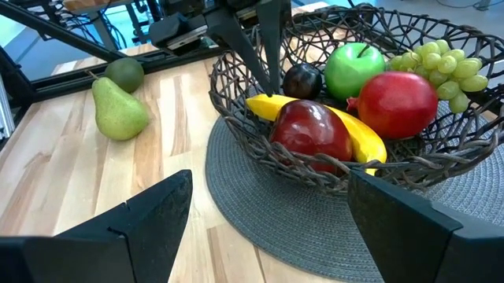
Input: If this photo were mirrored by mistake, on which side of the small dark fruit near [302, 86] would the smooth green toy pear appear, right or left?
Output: Right.
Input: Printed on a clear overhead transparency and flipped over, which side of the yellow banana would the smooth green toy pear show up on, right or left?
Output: Right.
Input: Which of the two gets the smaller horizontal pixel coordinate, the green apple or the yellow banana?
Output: The yellow banana.
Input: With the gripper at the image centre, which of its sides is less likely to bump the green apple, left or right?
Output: Left.
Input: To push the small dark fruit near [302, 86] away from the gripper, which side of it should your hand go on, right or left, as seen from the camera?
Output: Left.
